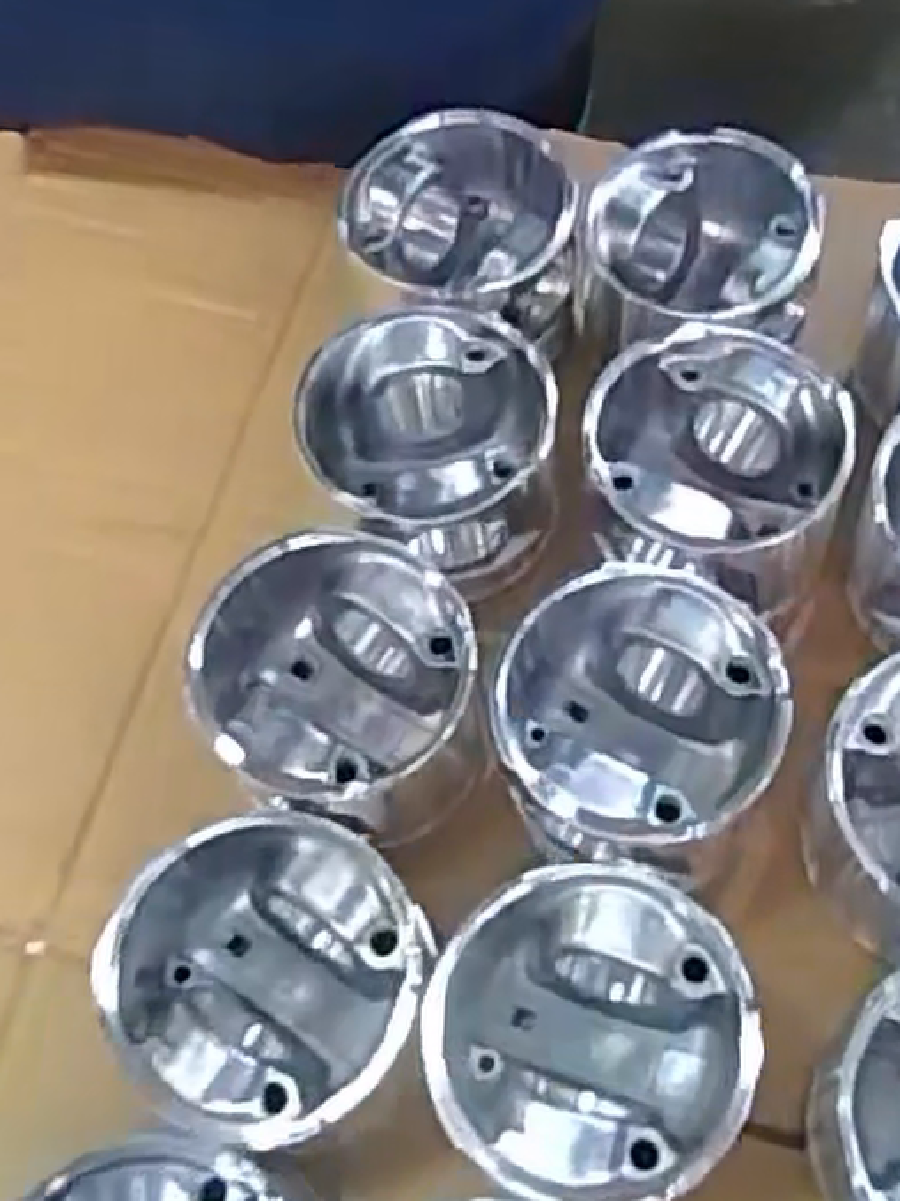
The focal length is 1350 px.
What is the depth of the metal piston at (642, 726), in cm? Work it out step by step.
Edge pixels: (687, 572), (689, 888)
True size ≈ 10.7 cm
Size in the image = √((689 − 687)² + (888 − 572)²) = 316 px
Depth = focal length × true size / size in the image = 1350 × 10.7 / 316 = 45.7 cm
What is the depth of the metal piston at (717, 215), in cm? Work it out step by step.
Edge pixels: (583, 227), (822, 227)
True size ≈ 9.7 cm
Size in the image = 822 − 583 = 239 px
Depth = focal length × true size / size in the image = 1350 × 9.7 / 239 = 54.8 cm
